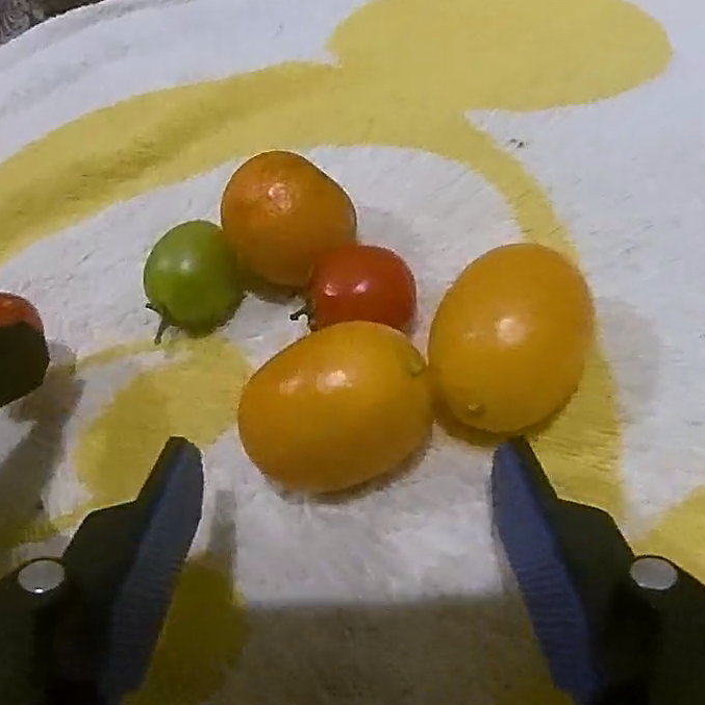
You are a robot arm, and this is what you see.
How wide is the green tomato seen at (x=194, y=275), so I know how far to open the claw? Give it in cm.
It measures about 2.8 cm.
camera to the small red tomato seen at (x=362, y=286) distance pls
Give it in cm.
Maybe 15.3 cm.
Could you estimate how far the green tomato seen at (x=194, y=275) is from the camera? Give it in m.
Roughly 0.172 m from the viewpoint.
